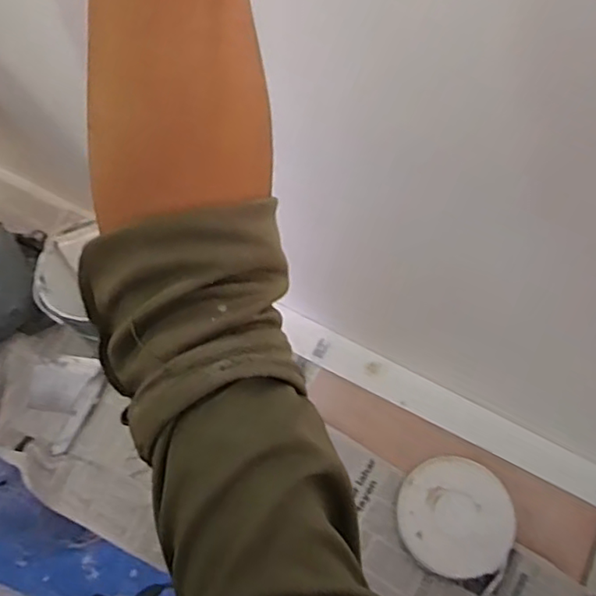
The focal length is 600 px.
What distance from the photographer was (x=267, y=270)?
27.5 cm

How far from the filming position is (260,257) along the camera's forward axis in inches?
10.66

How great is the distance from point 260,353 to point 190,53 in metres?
0.12

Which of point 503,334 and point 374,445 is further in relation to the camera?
point 374,445

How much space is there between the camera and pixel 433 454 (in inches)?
41.08

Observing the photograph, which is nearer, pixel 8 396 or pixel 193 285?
pixel 193 285

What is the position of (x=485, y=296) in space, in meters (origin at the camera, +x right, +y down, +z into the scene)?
(0.258, -0.002, 0.827)

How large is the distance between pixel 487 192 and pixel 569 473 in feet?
1.68

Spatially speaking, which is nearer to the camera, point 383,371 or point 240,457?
point 240,457

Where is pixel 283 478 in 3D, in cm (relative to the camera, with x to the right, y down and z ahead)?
(-0.6, 7.1, 23.8)

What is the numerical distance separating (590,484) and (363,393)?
1.296 feet

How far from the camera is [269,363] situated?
26.0 centimetres

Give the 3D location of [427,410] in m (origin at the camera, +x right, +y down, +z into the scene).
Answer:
(0.231, 0.202, 1.079)

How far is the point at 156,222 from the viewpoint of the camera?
0.843 feet

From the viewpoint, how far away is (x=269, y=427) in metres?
0.25

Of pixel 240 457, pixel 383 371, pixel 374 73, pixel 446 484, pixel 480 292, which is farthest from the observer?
pixel 383 371

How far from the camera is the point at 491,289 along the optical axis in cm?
81.4

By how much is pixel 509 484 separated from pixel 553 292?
1.442 feet

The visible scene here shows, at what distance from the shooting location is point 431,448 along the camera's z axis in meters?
1.05

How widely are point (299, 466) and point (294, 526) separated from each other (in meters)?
0.02

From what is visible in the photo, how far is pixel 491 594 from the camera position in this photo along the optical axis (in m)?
0.91

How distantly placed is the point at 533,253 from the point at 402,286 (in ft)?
0.67

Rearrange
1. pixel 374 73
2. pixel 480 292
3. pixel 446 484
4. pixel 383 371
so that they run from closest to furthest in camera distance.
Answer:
pixel 374 73 → pixel 480 292 → pixel 446 484 → pixel 383 371
